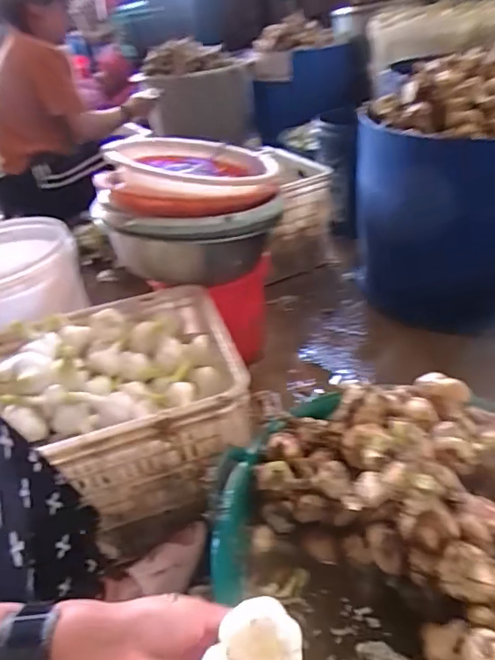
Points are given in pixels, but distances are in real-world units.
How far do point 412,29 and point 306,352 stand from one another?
188.4 centimetres

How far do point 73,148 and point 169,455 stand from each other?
1509 millimetres

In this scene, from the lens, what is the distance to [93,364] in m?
0.870

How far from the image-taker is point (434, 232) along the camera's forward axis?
1.321m

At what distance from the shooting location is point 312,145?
205.5 cm

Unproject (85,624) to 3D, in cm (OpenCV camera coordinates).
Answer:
(-11.2, 20.3, 34.3)

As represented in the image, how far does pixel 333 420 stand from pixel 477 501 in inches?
8.58

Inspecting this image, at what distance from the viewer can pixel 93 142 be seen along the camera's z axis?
1.770m

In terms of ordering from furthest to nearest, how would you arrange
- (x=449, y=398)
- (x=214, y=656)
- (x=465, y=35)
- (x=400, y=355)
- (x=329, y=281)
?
(x=465, y=35) → (x=329, y=281) → (x=400, y=355) → (x=449, y=398) → (x=214, y=656)

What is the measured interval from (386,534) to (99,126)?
1632 mm

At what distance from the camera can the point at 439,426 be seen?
622 millimetres

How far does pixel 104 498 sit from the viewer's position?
74.7 centimetres

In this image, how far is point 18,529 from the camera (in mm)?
485

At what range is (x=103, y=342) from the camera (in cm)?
87.7

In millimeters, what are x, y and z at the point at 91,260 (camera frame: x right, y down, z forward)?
(-604, -270, 1923)

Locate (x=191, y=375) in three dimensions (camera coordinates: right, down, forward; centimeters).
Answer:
(-9.6, 7.8, 85.4)

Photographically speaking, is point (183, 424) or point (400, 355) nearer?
point (183, 424)

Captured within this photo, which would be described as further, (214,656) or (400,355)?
(400,355)

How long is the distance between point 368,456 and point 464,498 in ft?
0.386

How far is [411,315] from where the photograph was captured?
1534mm

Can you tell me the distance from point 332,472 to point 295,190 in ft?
3.343

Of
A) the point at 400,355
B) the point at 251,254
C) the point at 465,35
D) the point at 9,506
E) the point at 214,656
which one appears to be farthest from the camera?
the point at 465,35
